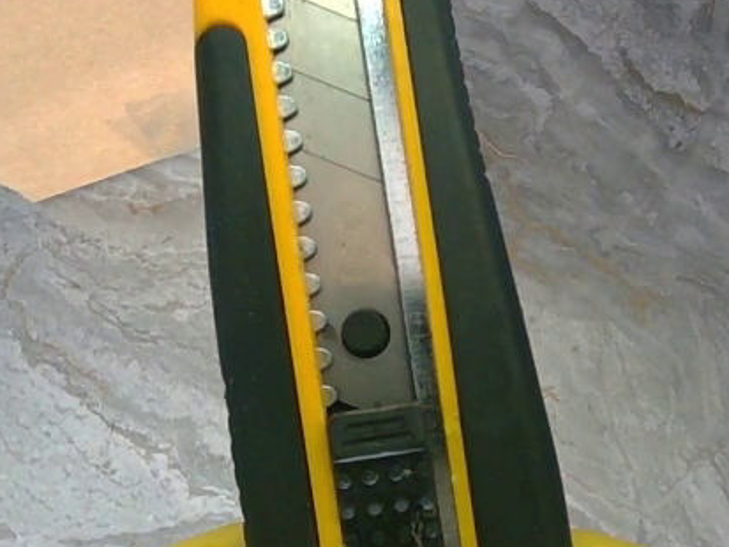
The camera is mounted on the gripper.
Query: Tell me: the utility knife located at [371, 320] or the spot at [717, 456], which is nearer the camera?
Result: The utility knife located at [371, 320].
